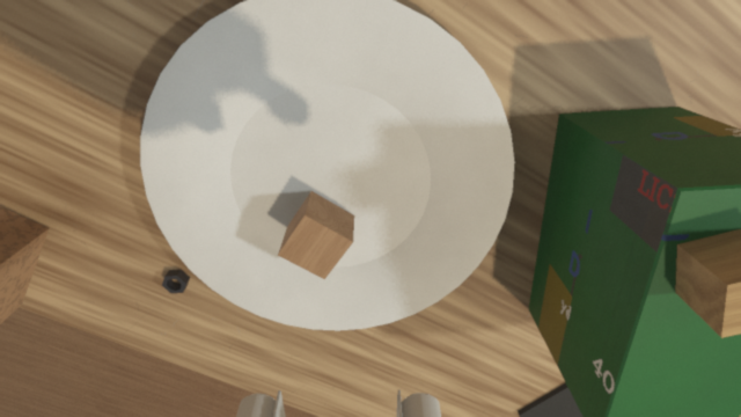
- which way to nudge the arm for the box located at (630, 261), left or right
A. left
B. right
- B.
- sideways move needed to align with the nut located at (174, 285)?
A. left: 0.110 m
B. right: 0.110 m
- A.
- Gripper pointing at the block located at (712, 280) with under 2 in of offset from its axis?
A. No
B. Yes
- A.
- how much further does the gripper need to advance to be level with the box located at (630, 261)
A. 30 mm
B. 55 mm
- B.
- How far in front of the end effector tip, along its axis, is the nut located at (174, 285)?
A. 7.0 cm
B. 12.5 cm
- B.
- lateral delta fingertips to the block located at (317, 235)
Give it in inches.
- Left: 0.7 in.
